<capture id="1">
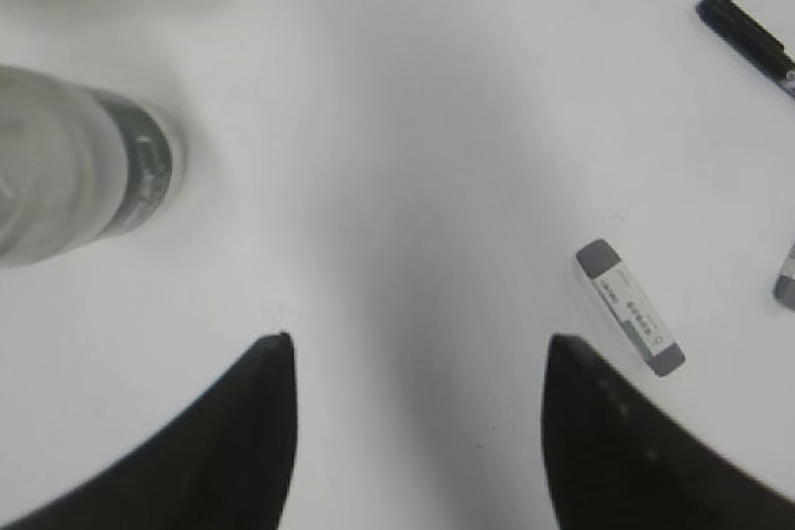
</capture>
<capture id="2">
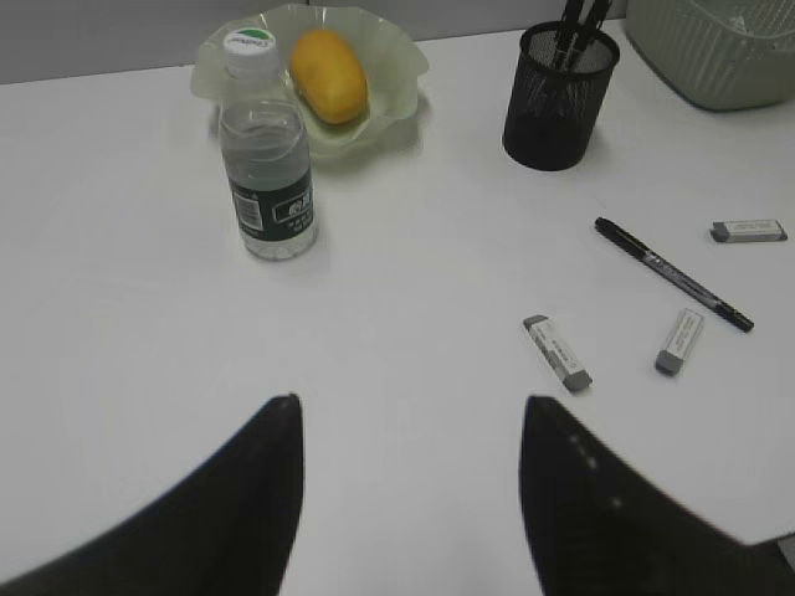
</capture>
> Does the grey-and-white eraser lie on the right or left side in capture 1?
right
